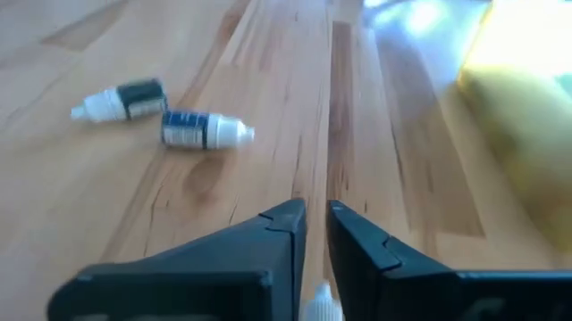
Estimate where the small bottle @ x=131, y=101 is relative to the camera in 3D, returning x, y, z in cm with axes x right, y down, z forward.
(-9.1, -3.4, 16.3)
